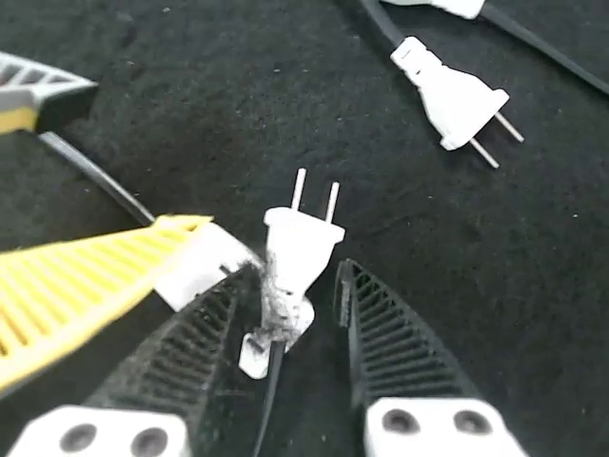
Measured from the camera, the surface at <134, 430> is 6.8 cm away.
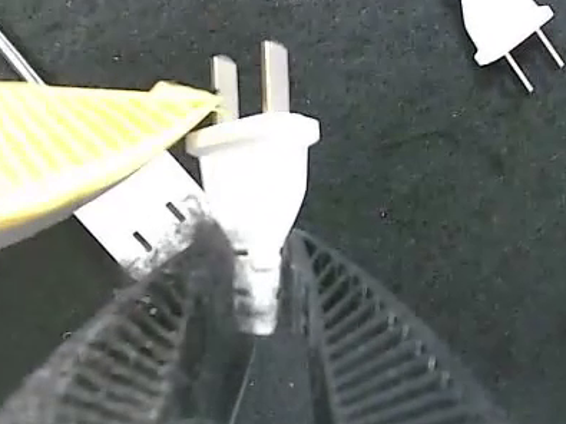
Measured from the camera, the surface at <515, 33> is 18.8 cm away.
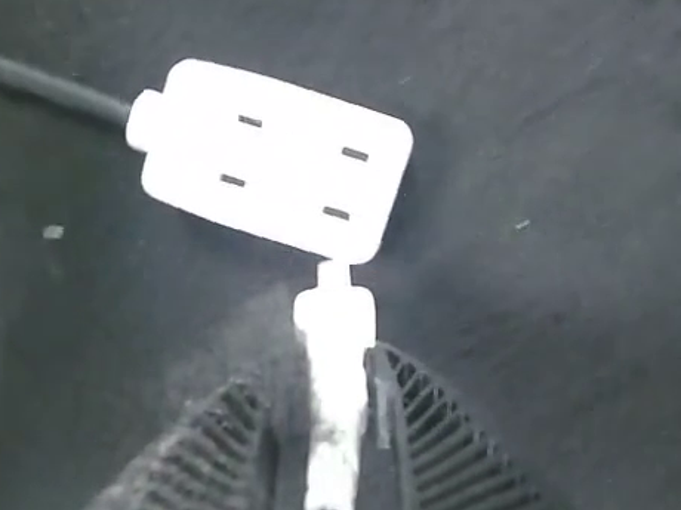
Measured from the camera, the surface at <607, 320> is 15.1 cm away.
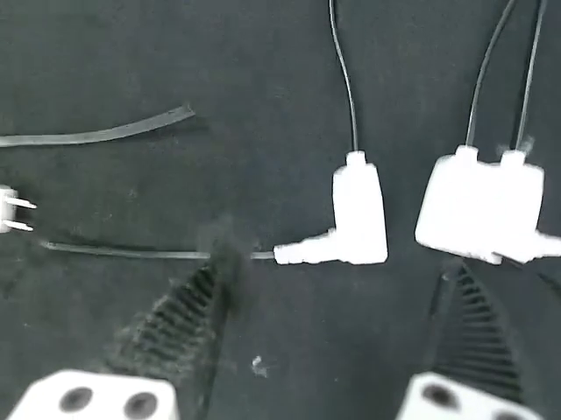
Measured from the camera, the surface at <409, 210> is 23.2 cm away.
